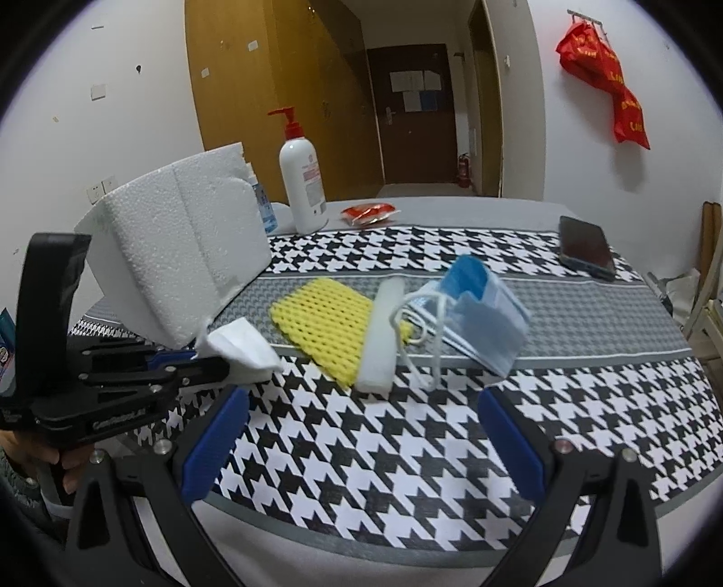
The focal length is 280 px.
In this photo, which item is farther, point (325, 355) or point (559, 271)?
point (559, 271)

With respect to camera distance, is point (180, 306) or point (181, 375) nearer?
point (181, 375)

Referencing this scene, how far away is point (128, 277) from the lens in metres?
0.173

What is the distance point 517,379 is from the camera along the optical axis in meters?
0.156

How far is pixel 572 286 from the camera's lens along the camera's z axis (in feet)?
0.724

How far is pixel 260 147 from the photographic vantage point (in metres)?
1.270

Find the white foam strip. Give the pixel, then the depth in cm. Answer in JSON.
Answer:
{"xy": [382, 332], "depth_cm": 18.1}

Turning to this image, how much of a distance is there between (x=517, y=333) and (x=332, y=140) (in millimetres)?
2133

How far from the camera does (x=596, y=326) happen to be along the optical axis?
0.173m

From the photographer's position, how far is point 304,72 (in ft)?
4.110

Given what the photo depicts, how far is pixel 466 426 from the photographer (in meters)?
0.139

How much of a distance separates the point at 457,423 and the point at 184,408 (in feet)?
0.637

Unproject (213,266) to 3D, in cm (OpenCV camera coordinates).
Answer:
(-14.8, -4.2, 24.8)

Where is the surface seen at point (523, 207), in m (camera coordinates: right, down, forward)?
(0.279, -0.172, 0.398)

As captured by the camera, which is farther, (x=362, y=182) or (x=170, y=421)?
(x=362, y=182)

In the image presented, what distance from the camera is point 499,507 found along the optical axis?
9.7cm

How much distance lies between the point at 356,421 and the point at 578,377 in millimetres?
154

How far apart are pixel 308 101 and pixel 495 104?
1683 mm
